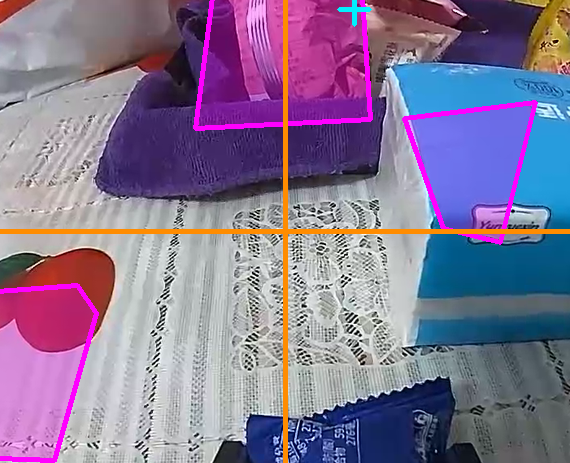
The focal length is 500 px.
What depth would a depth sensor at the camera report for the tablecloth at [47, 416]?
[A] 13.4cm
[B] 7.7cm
A
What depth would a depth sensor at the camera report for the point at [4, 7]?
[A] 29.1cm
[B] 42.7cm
A
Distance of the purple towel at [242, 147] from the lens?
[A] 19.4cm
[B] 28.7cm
A
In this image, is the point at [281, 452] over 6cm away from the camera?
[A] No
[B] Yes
B
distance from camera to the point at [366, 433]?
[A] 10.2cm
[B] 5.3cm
A
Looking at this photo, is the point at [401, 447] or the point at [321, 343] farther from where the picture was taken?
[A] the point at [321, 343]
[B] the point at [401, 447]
A
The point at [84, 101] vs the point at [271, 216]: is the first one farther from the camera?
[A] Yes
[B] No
A
